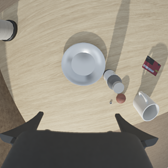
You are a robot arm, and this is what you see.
- For the fingertips, which is closer: the card located at (151, 66) or the ball located at (120, 98)?
= ball
- The gripper needs to line up with the bottle located at (113, 81); what side-to-side move does that take in cm? Just the number. Positive means right.
= 9.1
- How far does the hand have to reach forward to get level with the mug located at (143, 104) in cm? Just the number.
= 21.5
